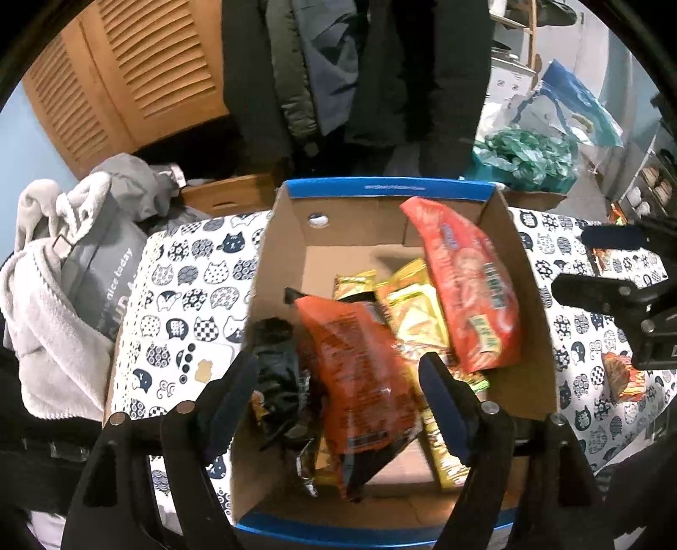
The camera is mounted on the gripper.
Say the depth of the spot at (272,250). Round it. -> Its depth is about 9 inches.
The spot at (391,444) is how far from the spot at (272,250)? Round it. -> roughly 7 inches
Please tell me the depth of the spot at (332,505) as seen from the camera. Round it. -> Roughly 7 inches.
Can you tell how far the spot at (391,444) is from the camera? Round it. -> It's 6 inches away.
